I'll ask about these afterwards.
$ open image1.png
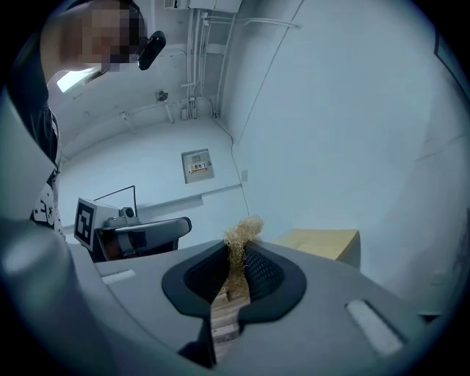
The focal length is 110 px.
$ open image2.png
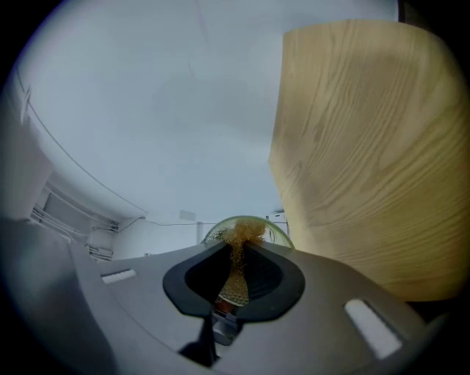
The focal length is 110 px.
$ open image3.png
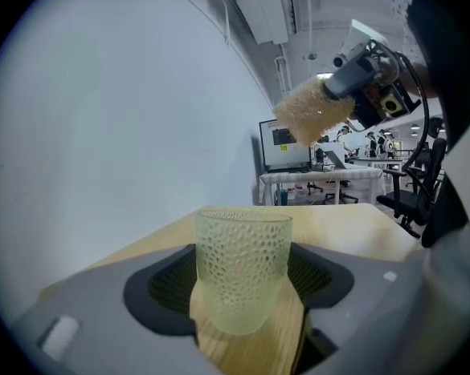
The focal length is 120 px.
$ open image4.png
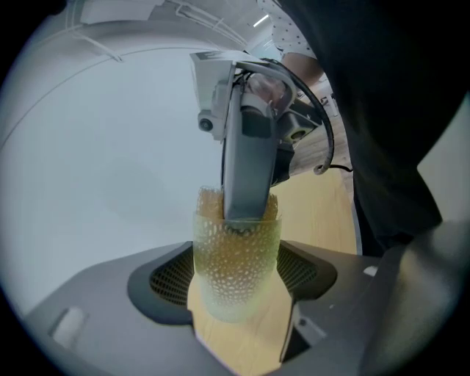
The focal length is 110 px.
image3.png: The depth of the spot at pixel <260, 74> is 66 inches.
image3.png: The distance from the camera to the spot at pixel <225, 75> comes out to 26 inches.
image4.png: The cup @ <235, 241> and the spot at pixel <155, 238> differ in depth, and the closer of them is the cup @ <235, 241>.
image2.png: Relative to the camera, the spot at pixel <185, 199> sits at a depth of 36 inches.
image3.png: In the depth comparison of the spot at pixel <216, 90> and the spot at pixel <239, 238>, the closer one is the spot at pixel <239, 238>.
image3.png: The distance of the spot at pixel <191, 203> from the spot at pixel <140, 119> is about 13 inches.
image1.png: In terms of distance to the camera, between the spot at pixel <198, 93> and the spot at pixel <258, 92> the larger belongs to the spot at pixel <198, 93>.
